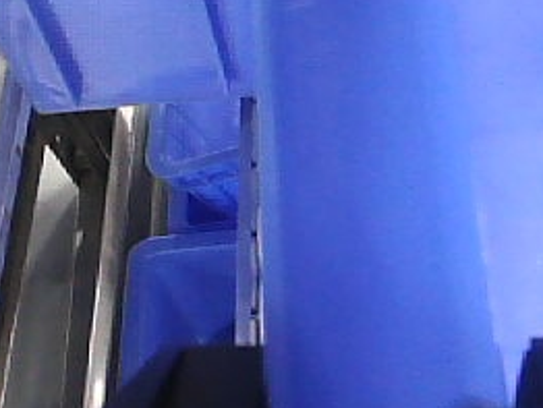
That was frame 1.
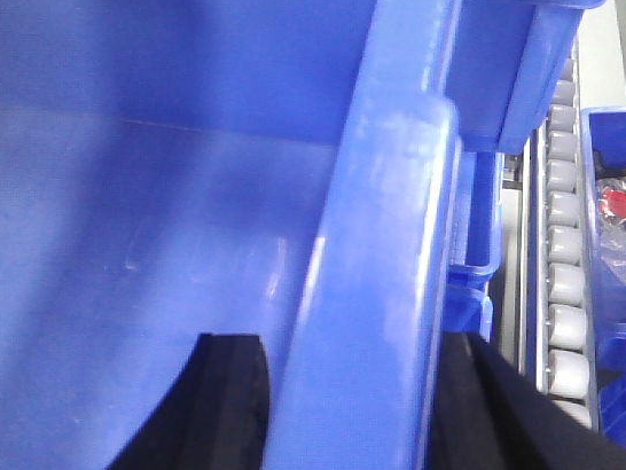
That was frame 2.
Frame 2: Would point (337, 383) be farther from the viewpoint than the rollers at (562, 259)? no
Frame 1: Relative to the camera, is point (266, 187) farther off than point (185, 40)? no
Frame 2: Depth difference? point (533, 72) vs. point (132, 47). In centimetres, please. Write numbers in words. twelve centimetres
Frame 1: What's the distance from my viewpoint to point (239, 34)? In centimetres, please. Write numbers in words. forty-three centimetres
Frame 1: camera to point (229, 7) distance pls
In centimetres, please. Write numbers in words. forty-one centimetres
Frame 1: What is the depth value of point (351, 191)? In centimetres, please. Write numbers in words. twelve centimetres
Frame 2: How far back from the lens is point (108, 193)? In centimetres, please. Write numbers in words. thirty centimetres
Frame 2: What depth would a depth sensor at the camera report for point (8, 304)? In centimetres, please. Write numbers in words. twenty-eight centimetres
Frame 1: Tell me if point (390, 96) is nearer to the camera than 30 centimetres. yes
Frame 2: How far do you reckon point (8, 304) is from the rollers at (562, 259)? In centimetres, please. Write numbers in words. thirty-nine centimetres
